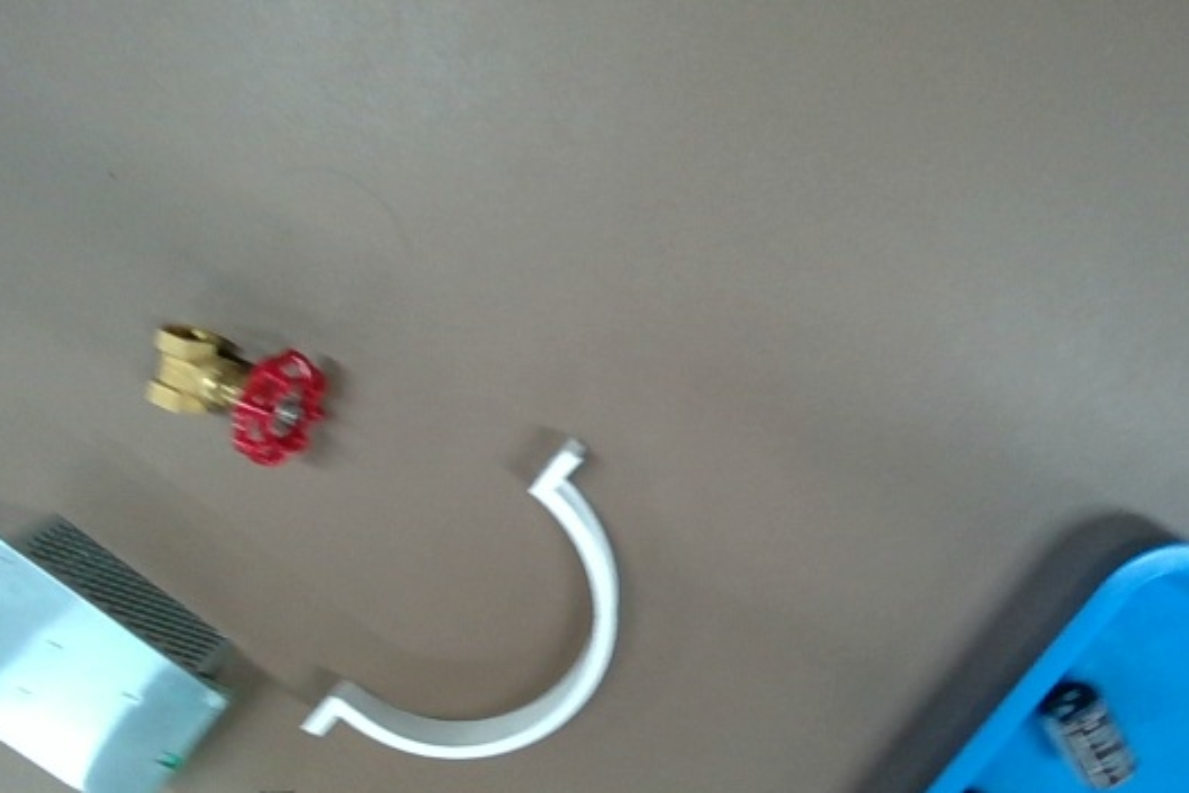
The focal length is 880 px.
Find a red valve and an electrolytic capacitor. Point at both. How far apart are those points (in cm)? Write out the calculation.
Red valve: at (280, 404), depth ~ 36.7 cm
Electrolytic capacitor: at (1082, 724), depth ~ 40.7 cm
Gap across the image ~ 38.9 cm
Depth gap = 40.7 - 36.7 = 4.0 cm
Distance = sqrt(gap across the image**2 + depth gap**2) = sqrt(38.9**2 + 4.0**2) = 39.1 cm
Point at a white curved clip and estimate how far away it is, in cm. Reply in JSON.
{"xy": [447, 740], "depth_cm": 43.9}
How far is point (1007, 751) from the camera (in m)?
0.45
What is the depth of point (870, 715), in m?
0.45
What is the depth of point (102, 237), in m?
0.38
